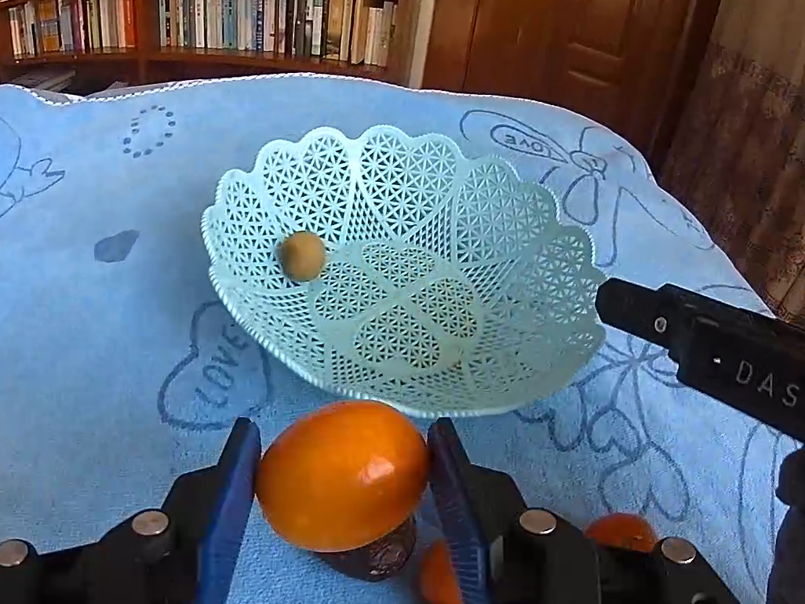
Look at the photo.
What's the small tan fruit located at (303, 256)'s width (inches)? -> approximately 1.1 inches
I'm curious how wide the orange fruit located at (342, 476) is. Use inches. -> approximately 1.6 inches
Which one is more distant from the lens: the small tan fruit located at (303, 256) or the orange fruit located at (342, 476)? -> the small tan fruit
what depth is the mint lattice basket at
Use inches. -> approximately 11.9 inches
